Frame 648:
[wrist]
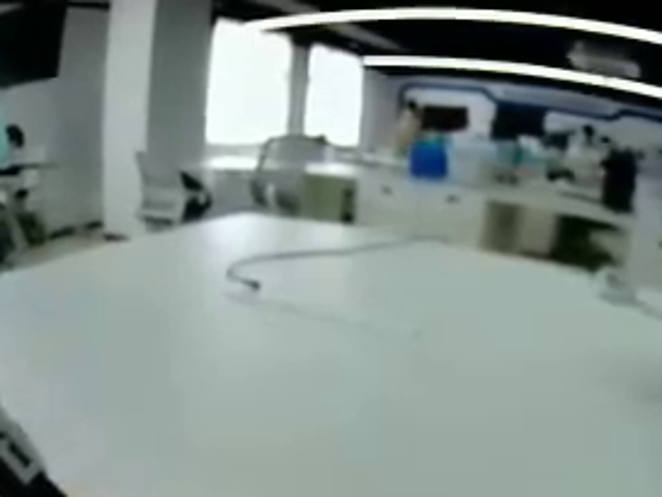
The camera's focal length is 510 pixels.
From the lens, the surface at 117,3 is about 3.537 m away.
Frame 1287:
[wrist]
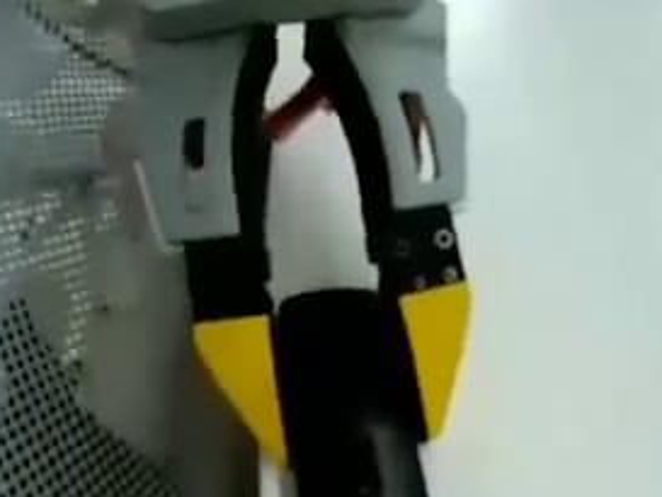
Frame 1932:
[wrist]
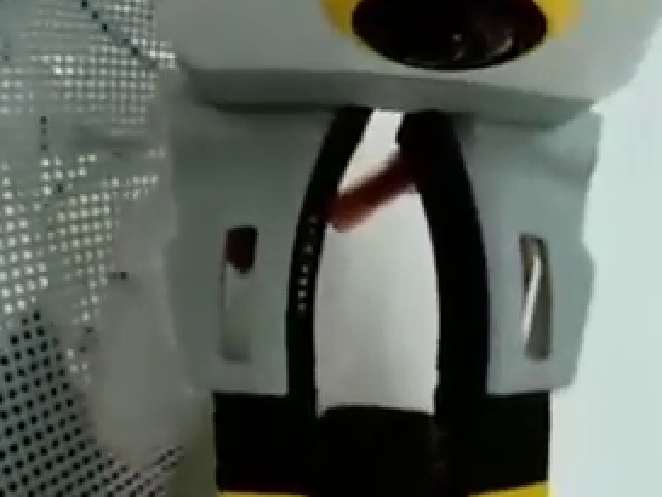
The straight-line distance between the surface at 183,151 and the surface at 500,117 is 0.061 m.
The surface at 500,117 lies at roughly 0.093 m from the camera.
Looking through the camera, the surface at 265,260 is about 0.098 m away.
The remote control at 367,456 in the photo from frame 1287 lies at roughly 0.136 m from the camera.
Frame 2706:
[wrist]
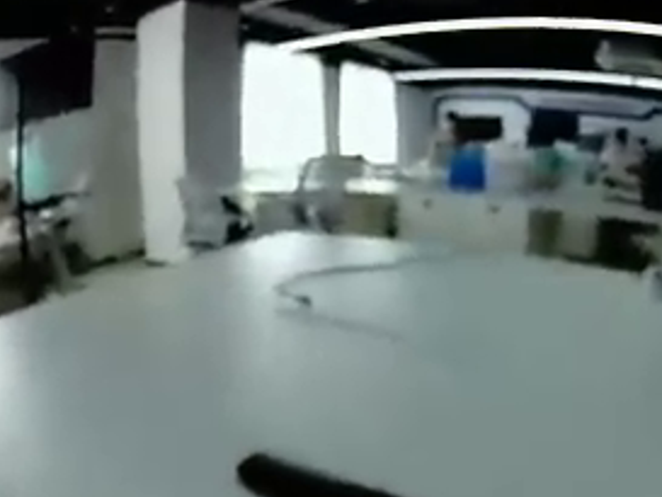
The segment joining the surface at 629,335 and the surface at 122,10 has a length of 4.325 m.
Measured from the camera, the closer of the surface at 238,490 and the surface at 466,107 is the surface at 238,490.
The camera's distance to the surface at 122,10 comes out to 3.693 m.
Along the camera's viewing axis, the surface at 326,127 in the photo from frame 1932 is 0.096 m out.
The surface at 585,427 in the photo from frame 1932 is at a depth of 0.151 m.
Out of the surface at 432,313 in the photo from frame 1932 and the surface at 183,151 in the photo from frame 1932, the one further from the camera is the surface at 432,313 in the photo from frame 1932.
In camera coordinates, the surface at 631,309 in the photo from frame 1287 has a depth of 0.187 m.
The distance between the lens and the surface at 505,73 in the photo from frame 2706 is 4.996 m.
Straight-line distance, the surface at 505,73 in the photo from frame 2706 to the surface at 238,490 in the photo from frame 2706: 5.438 m.
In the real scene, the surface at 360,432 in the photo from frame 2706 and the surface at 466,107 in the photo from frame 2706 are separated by 5.282 m, point to point.
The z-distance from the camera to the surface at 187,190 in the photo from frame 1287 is 0.135 m.
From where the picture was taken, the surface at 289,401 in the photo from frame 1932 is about 0.100 m away.
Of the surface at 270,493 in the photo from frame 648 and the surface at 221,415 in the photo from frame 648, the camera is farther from the surface at 221,415 in the photo from frame 648.
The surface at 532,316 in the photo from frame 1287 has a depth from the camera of 0.187 m.
